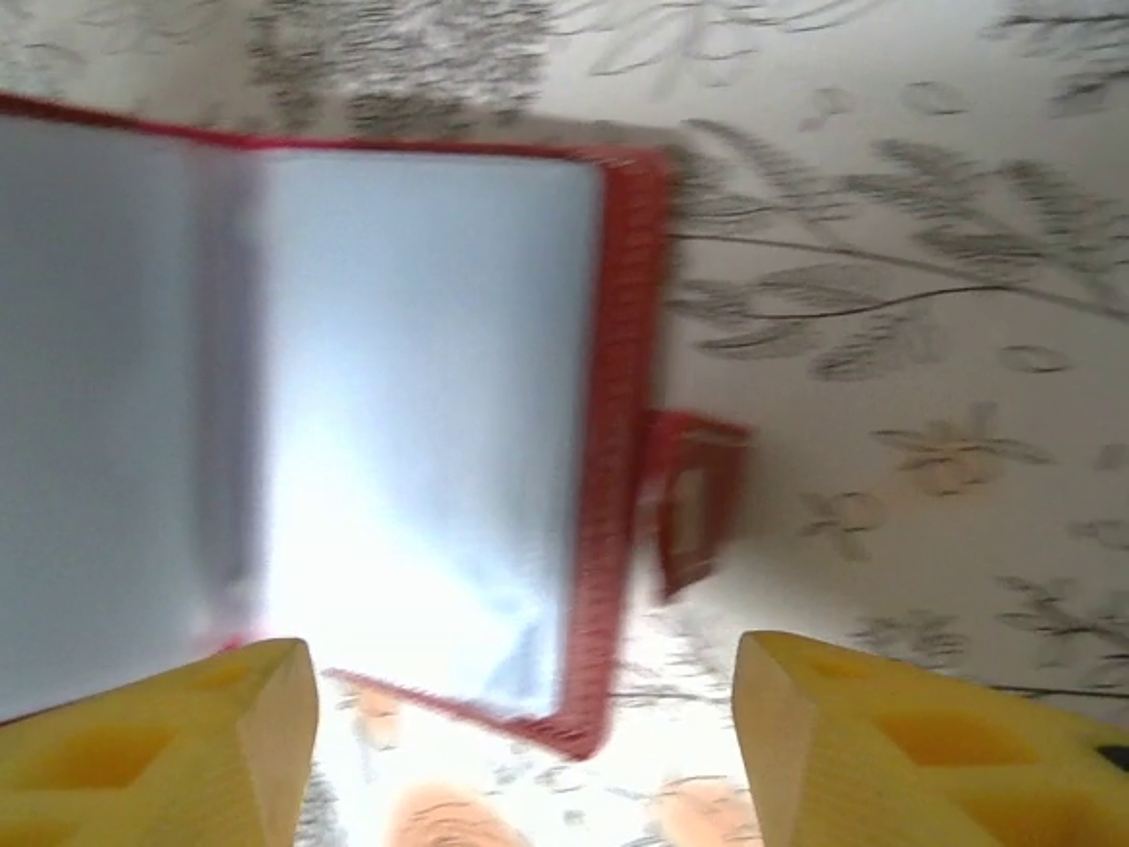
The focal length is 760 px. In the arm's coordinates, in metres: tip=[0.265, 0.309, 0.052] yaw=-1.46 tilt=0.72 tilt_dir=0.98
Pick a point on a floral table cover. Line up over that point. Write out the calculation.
Floral table cover: pixel (886, 103)
Spot straight below the gripper: (651, 595)
Error right in the picture ≈ 0.036 m
Error up in the picture ≈ 0.073 m
Picture right, in the arm's axes = (cos(yaw), sin(yaw)) = (cos(-1.46), sin(-1.46)) = (0.111, -0.994)
Picture up, in the arm's axes = (-sin(yaw), cos(yaw)) = (0.994, 0.111)
Move = error right × picture right + error up × picture up = 0.036 × (0.111, -0.994) + 0.073 × (0.994, 0.111) = (0.077, -0.028) m
Goal = tip + move = (0.265, 0.309) + (0.077, -0.028) = (0.342, 0.281) m
Length of the move = √(0.077² + (-0.028)²) = 0.082 m
Lined up to begin with (within 0.02 m)? 0.082 ≥ 0.02, so no
